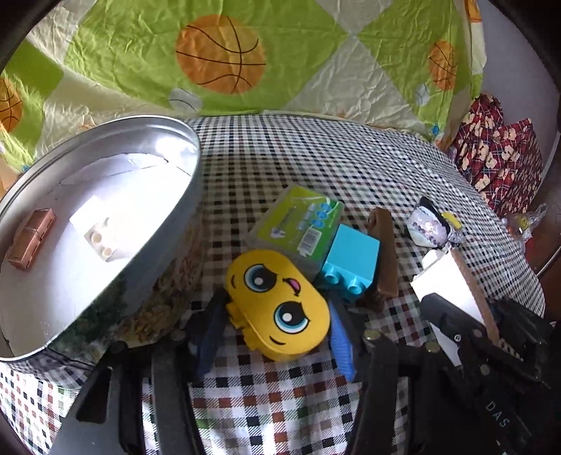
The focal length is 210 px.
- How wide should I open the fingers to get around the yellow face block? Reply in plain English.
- Around 4.2 centimetres across.
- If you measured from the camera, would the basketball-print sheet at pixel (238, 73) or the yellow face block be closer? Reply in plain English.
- The yellow face block, it seems.
